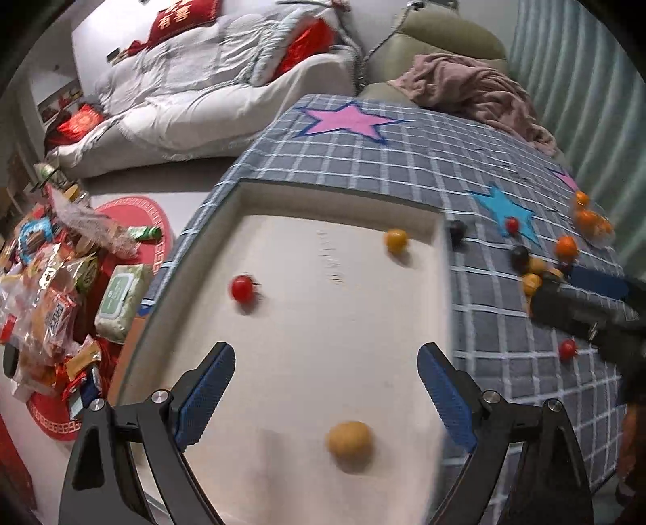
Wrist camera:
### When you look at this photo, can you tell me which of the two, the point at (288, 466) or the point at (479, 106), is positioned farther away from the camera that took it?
point at (479, 106)

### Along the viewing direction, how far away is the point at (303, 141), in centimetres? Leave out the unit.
34.9

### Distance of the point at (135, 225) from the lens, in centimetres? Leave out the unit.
52.7

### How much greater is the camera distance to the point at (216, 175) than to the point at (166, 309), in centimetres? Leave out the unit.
101.7

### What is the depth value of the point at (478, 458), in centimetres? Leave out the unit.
4.4

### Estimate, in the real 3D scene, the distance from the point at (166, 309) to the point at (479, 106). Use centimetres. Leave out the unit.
109.6

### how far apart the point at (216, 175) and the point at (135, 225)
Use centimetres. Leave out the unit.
77.5

